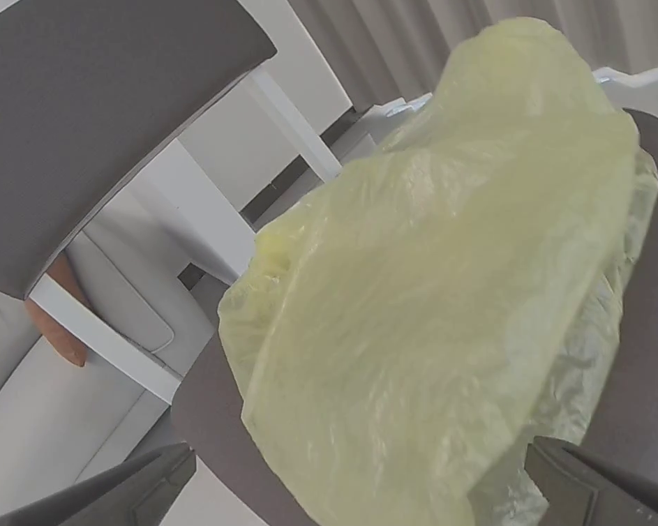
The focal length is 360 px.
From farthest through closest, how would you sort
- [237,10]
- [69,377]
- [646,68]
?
[646,68] → [69,377] → [237,10]

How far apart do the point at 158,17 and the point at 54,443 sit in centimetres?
91.8

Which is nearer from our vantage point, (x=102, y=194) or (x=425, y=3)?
(x=102, y=194)

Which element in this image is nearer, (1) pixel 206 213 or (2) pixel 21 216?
(2) pixel 21 216

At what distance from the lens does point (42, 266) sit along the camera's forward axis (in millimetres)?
257

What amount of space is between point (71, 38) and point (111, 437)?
2.919ft

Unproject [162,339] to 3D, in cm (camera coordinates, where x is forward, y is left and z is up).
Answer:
(84.1, 41.1, -18.7)

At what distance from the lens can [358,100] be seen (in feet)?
6.508

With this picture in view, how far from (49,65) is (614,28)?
57.97 inches

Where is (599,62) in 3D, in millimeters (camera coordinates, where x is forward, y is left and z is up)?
(1016, -980, 746)

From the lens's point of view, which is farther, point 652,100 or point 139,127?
point 652,100

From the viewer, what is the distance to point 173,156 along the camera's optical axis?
2.788 ft

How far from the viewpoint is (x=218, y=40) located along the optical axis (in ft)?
1.207

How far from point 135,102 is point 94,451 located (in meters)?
0.857

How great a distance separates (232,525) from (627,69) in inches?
70.61

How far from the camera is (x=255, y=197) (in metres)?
1.799

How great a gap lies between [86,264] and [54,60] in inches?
22.86

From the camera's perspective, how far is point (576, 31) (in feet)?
3.263

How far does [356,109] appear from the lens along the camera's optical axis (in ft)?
6.634

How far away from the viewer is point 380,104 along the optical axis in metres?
1.894

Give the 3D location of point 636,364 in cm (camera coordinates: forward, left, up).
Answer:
(12.8, -13.9, -4.6)

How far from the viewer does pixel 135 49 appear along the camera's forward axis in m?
0.309

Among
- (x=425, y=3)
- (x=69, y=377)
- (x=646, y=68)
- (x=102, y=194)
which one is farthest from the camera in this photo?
(x=425, y=3)
